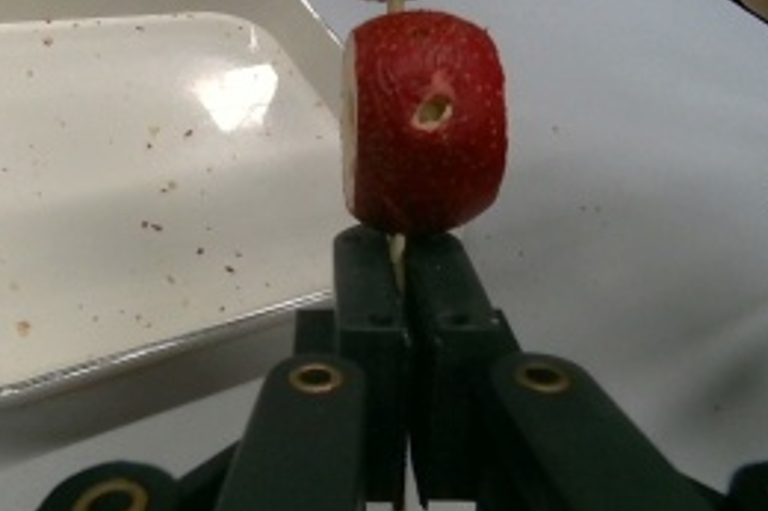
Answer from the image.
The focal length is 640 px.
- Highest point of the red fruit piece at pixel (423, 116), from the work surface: 8.5 cm
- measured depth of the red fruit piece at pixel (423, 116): 9.8 cm
